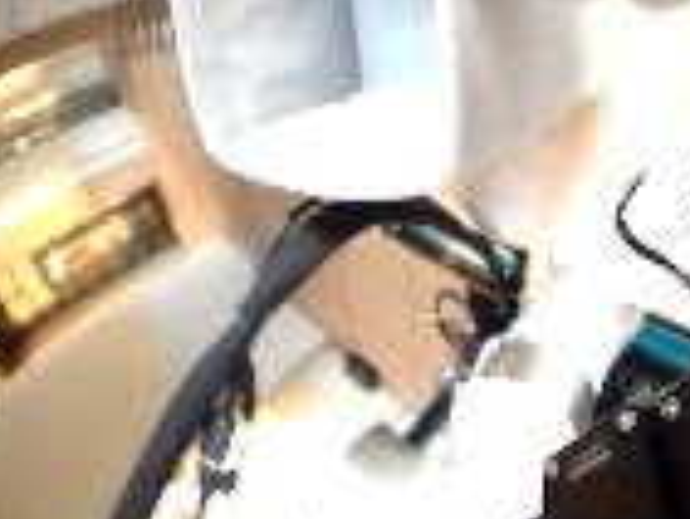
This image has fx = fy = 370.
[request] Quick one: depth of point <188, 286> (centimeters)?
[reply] around 429.7 cm
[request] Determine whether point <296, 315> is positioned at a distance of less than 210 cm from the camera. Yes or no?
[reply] no
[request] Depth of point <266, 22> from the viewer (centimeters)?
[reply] around 26.2 cm
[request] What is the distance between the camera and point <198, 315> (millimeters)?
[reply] around 4009 mm
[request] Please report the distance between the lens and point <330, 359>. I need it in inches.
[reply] around 139.0 in
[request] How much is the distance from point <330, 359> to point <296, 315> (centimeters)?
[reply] around 58.1 cm
